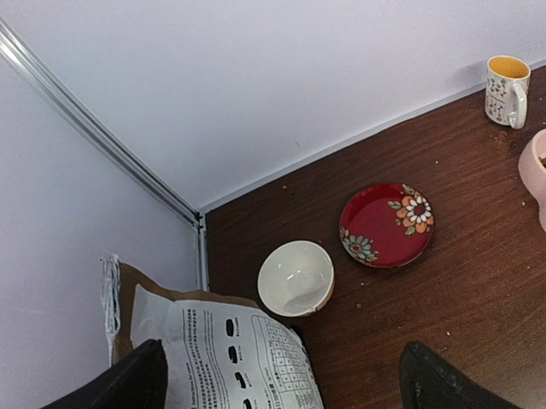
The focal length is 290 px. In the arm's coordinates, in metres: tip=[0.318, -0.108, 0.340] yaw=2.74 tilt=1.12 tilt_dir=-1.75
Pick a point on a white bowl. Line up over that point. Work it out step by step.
White bowl: at (296, 273)
Spot straight below the gripper: (378, 384)
Error right in the picture ≈ -0.106 m
Error up in the picture ≈ 0.181 m
Picture right, in the arm's axes = (cos(yaw), sin(yaw)) = (cos(2.74), sin(2.74)) = (-0.920, 0.391)
Picture up, in the arm's axes = (-sin(yaw), cos(yaw)) = (-0.391, -0.920)
Move = error right × picture right + error up × picture up = -0.106 × (-0.920, 0.391) + 0.181 × (-0.391, -0.920) = (0.027, -0.208) m
Target = tip + move = (0.318, -0.108) + (0.027, -0.208) = (0.345, -0.316) m
Length of the move = √(0.027² + (-0.208)²) = 0.210 m
Lined up before moving (within 0.02 m)? 0.210 ≥ 0.02, so no
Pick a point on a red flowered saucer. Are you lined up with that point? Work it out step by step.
Red flowered saucer: at (387, 221)
Spot straight below the gripper: (378, 384)
Error right in the picture ≈ 0.051 m
Error up in the picture ≈ 0.250 m
Picture right, in the arm's axes = (cos(yaw), sin(yaw)) = (cos(2.74), sin(2.74)) = (-0.920, 0.391)
Picture up, in the arm's axes = (-sin(yaw), cos(yaw)) = (-0.391, -0.920)
Move = error right × picture right + error up × picture up = 0.051 × (-0.920, 0.391) + 0.250 × (-0.391, -0.920) = (-0.145, -0.210) m
Target = tip + move = (0.318, -0.108) + (-0.145, -0.210) = (0.173, -0.318) m
Length of the move = √((-0.145)² + (-0.210)²) = 0.255 m
Lined up (within 0.02 m)? 0.255 ≥ 0.02, so no
